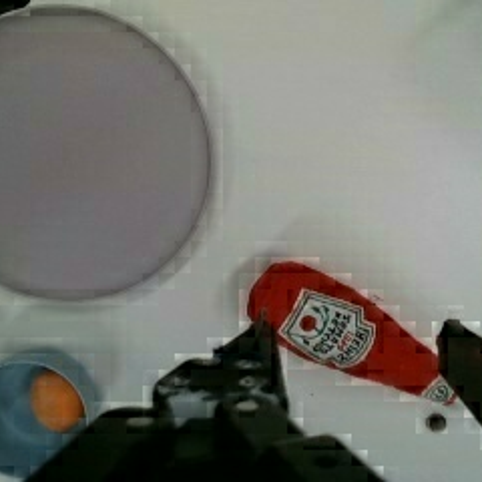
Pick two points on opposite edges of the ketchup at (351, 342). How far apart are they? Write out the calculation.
Physical span ≈ 6.1 cm
Endpoints: (339, 369), (372, 302)
Span in pixels = √((372 - 339)² + (369 - 302)²) = 75 px
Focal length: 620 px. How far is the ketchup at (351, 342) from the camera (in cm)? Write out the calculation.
Depth = focal length · physical span / span in pixels = 620 · 6.1 / 75 = 50.4 cm
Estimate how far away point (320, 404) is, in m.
0.52
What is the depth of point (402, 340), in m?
0.51
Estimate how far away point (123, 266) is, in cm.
51.5
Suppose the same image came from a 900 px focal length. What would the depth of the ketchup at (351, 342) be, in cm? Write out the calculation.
Depth = focal length · physical span / span in pixels = 900 · 6.1 / 75 = 73.2 cm
